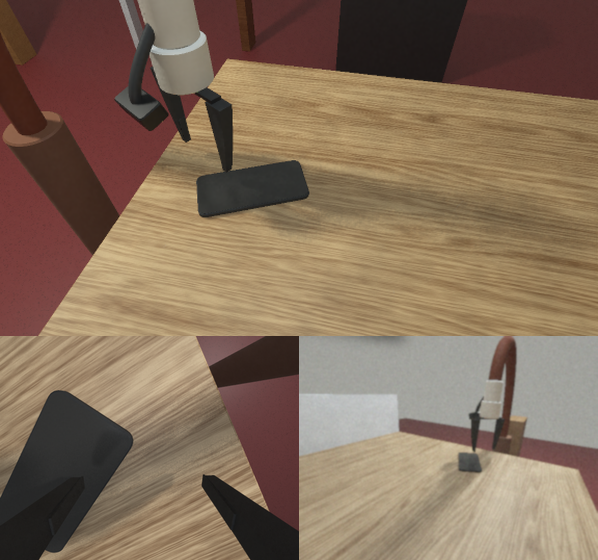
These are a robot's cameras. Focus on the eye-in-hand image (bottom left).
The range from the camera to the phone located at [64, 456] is 13 centimeters.
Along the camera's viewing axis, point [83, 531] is 17 centimeters out.
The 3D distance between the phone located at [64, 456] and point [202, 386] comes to 13 centimeters.
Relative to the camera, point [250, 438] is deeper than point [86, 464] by 94 centimeters.
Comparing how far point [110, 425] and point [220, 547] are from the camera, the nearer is point [110, 425].
